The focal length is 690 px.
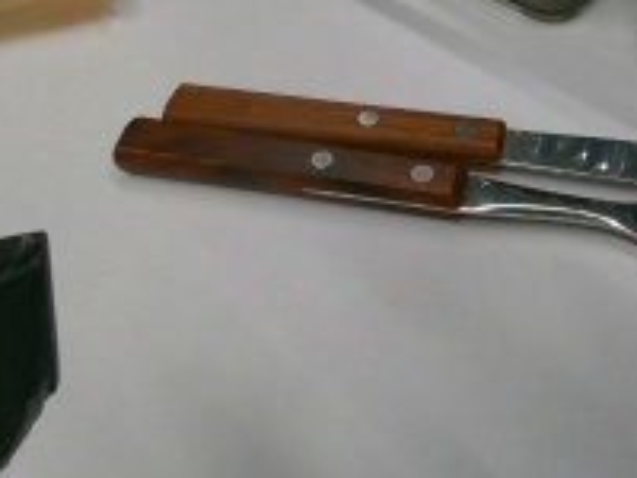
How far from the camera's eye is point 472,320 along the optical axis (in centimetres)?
15.8

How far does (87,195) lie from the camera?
196 mm

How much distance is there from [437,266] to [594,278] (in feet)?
0.12

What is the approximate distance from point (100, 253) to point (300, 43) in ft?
0.32

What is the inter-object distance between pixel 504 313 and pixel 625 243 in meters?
0.04

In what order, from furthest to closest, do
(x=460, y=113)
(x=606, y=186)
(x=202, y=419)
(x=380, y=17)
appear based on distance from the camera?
(x=380, y=17) > (x=460, y=113) > (x=606, y=186) > (x=202, y=419)

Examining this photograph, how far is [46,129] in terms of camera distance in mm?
217

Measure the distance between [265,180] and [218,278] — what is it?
30 millimetres

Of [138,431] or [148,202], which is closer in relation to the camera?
[138,431]

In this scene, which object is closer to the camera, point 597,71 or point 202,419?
point 202,419

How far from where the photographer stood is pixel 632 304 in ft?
0.51

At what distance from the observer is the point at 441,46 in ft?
0.71

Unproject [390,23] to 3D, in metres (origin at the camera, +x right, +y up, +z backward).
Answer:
(0.024, 0.072, -0.228)

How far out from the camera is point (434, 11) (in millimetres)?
229

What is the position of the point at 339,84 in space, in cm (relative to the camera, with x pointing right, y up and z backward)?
(0.6, 4.8, -21.3)

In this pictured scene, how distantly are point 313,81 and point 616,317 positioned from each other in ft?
0.37

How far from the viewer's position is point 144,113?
0.21m

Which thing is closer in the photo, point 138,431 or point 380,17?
point 138,431

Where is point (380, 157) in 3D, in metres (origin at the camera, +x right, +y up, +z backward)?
(0.016, 0.021, -0.180)

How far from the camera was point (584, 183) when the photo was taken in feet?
0.58

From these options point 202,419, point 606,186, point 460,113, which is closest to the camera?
point 202,419

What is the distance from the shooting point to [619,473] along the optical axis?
0.13 meters
